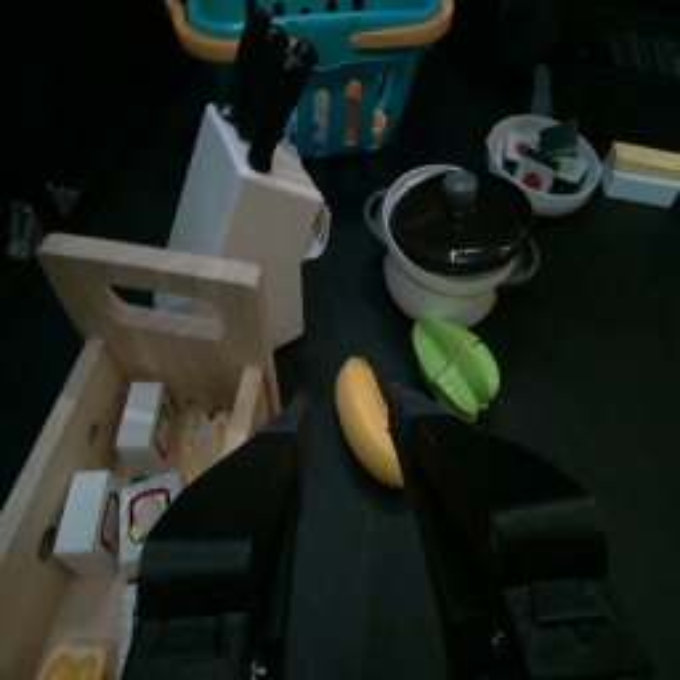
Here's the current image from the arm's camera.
If the box drawn around the pot lid is expanded until it covers the white knife block near 277,221 too, which vertical edge of the box stays where it was, the right or left one?
Answer:
right
Is there more horizontal room between the pot lid and the right edge of the photo than between it and the left edge?
Answer:
no
